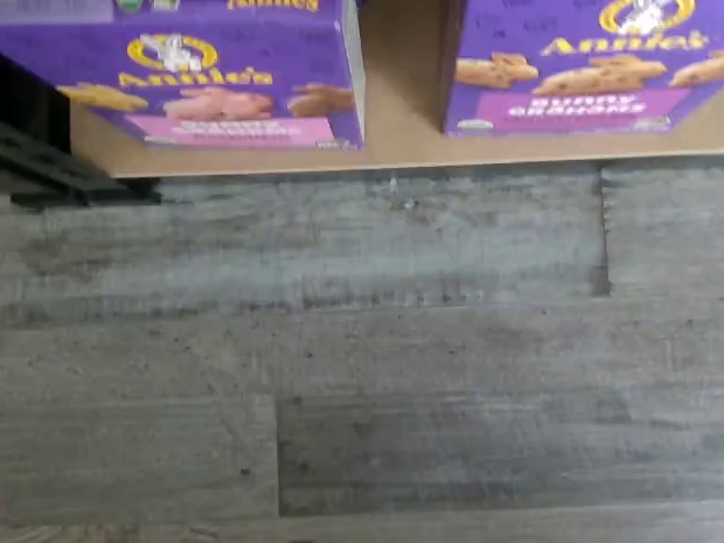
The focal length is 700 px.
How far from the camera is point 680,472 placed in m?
0.479

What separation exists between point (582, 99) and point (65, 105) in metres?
0.314

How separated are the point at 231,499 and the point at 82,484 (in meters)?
0.109

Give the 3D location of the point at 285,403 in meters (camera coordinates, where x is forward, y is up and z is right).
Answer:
(0.503, -0.094, -0.055)

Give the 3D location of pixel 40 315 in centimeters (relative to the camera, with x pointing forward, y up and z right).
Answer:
(52.3, -3.3, -23.6)

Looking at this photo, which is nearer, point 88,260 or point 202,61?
point 202,61

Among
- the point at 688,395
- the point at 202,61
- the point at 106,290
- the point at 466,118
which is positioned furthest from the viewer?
the point at 106,290

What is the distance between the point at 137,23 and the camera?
254 millimetres

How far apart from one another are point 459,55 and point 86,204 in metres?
0.329

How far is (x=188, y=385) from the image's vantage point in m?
0.510

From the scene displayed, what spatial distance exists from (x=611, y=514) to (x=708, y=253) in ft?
0.631

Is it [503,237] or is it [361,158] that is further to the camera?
[503,237]

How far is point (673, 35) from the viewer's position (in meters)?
0.290

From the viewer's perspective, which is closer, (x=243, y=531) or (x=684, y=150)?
(x=684, y=150)

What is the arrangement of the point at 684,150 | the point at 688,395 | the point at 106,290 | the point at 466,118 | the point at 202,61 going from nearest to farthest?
the point at 202,61, the point at 466,118, the point at 684,150, the point at 688,395, the point at 106,290

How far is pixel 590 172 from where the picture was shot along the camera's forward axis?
50.5 cm

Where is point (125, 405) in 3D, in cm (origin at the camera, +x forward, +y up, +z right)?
(51.2, -9.7, -17.1)

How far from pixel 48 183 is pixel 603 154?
1.187ft

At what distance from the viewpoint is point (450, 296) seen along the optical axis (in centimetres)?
50.3

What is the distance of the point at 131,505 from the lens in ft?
1.656

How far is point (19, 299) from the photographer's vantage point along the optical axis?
1.724ft

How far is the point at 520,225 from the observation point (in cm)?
50.4

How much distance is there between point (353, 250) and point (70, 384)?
0.227 metres
